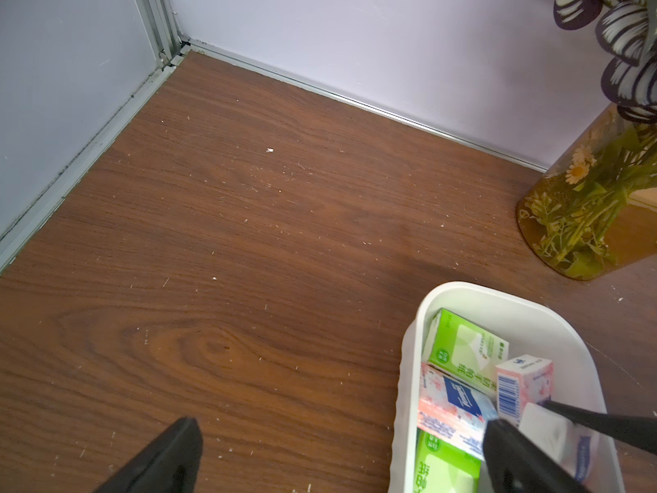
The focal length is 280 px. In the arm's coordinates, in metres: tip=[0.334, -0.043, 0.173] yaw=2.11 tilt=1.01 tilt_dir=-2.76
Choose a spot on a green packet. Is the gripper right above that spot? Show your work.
Green packet: at (464, 350)
Where the gripper would land: (302, 432)
Offset right in the image ≈ 0.141 m
Offset up in the image ≈ 0.062 m
Image right, in the arm's axes = (cos(yaw), sin(yaw)) = (cos(2.11), sin(2.11)) = (-0.513, 0.858)
Image up, in the arm's axes = (-sin(yaw), cos(yaw)) = (-0.858, -0.513)
Move = offset right × image right + offset up × image up = 0.141 × (-0.513, 0.858) + 0.062 × (-0.858, -0.513) = (-0.126, 0.089) m
Target = tip + move = (0.334, -0.043) + (-0.126, 0.089) = (0.208, 0.046) m
Length of the move = √((-0.126)² + 0.089²) = 0.154 m
Lined up (within 0.02 m)? 0.154 ≥ 0.02, so no
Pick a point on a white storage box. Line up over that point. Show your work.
White storage box: at (538, 332)
Where the gripper would land: (302, 432)
Offset right in the image ≈ 0.207 m
Offset up in the image ≈ 0.075 m
Image right, in the arm's axes = (cos(yaw), sin(yaw)) = (cos(2.11), sin(2.11)) = (-0.513, 0.858)
Image up, in the arm's axes = (-sin(yaw), cos(yaw)) = (-0.858, -0.513)
Move = offset right × image right + offset up × image up = 0.207 × (-0.513, 0.858) + 0.075 × (-0.858, -0.513) = (-0.171, 0.139) m
Target = tip + move = (0.334, -0.043) + (-0.171, 0.139) = (0.163, 0.096) m
Length of the move = √((-0.171)² + 0.139²) = 0.220 m
Lined up to begin with (within 0.02 m)? 0.220 ≥ 0.02, so no
